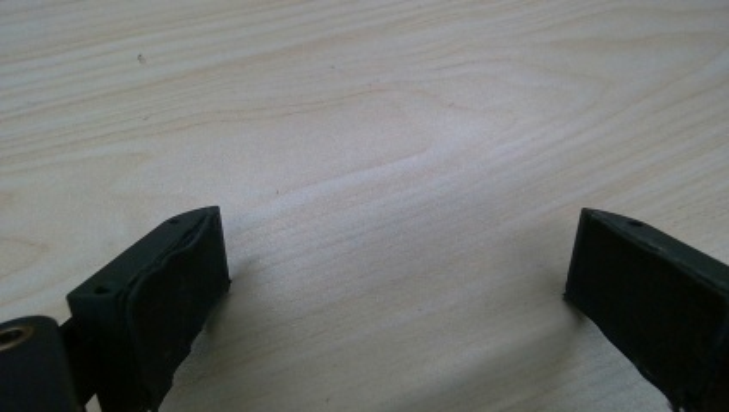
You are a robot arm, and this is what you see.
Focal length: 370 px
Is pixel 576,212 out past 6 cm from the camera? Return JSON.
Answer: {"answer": true}
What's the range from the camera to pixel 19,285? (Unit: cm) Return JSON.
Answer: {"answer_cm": 10.2}
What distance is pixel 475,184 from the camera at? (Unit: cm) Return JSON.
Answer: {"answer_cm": 11.5}
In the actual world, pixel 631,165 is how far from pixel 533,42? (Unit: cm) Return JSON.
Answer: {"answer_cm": 5.9}
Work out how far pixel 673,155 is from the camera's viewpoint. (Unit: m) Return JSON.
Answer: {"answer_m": 0.119}
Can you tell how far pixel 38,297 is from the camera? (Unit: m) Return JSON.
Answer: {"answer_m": 0.100}
